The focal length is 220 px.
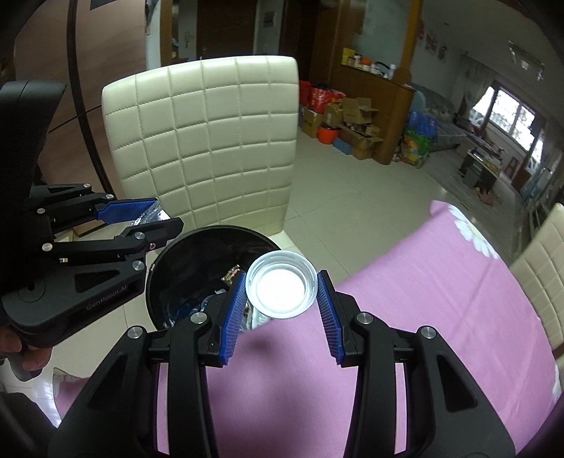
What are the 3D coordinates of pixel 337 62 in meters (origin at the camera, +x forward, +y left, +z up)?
(1.814, -0.608, 1.786)

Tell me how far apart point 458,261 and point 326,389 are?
29.3 centimetres

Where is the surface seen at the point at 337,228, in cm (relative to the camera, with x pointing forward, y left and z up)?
(134.2, -35.4, -1.5)

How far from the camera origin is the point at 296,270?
128 millimetres

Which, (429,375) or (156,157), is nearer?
(429,375)

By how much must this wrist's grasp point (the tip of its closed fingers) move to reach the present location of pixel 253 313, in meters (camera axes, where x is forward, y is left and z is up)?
(0.264, 0.056, -0.131)

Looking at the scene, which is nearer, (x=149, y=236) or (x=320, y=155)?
(x=149, y=236)

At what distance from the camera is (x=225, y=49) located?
269.8cm

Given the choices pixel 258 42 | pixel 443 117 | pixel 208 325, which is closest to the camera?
pixel 208 325

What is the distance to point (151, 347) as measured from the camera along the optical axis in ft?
0.199

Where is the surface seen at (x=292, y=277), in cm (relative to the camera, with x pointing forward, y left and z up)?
(12.7, -0.6, -3.0)

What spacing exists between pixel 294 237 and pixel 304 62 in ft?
9.335

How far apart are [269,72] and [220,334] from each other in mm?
431

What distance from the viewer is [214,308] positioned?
0.085 m

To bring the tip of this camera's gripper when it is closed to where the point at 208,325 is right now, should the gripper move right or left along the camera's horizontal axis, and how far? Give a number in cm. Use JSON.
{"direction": "left", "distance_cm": 2.9}

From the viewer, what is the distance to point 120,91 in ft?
0.762

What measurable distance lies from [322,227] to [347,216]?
221 mm

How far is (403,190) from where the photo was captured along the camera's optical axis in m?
1.728

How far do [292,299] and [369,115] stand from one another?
86.06 inches

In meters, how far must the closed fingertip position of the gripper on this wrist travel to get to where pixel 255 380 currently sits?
0.113

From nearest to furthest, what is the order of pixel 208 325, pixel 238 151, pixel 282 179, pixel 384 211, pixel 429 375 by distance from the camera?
pixel 429 375 → pixel 208 325 → pixel 238 151 → pixel 282 179 → pixel 384 211

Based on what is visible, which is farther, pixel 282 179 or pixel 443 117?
pixel 443 117

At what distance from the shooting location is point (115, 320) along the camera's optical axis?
29.98 inches

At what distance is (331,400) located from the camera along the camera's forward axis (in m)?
0.151

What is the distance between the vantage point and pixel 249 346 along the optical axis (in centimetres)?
18.7

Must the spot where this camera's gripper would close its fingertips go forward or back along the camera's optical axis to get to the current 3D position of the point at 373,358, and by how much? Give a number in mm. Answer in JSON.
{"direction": "back", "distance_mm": 75}

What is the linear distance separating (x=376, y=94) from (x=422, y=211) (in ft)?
3.872
